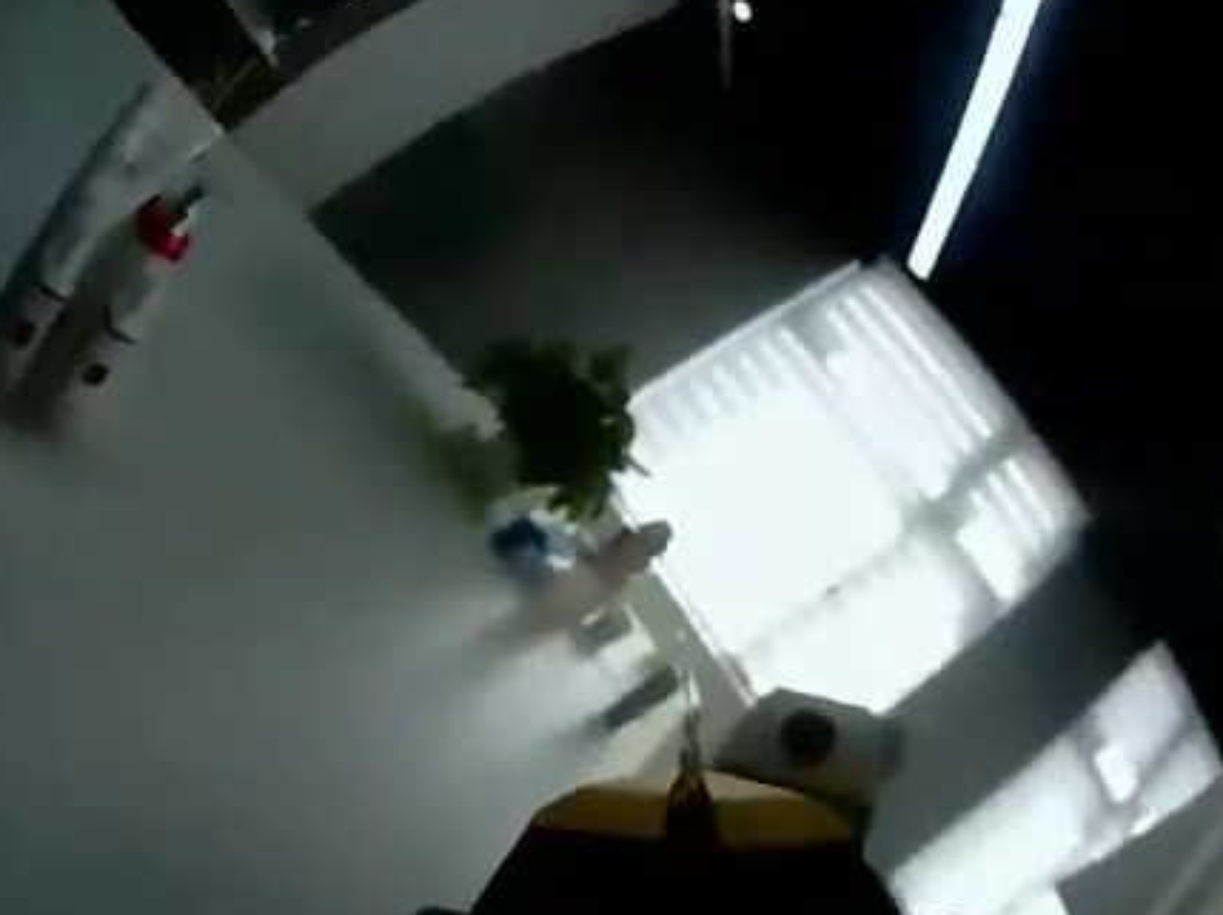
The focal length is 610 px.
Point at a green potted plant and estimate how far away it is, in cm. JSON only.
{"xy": [563, 400], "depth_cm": 109.8}
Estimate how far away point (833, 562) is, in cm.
235.3
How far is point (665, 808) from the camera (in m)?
0.10
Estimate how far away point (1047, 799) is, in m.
1.97
